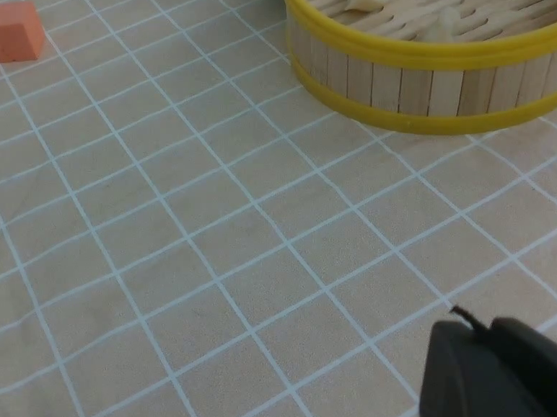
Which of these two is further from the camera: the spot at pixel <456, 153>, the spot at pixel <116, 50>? The farther one is the spot at pixel <116, 50>.
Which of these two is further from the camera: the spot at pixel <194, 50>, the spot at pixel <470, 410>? The farther one is the spot at pixel <194, 50>.
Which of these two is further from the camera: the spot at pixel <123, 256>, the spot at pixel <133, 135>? The farther one is the spot at pixel <133, 135>.
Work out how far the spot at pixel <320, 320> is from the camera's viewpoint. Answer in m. I'd estimate 0.349 meters.
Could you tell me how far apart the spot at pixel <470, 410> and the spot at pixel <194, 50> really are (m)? That's roughly 0.462 meters.
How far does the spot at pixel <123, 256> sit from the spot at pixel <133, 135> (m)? It's about 0.108 meters.
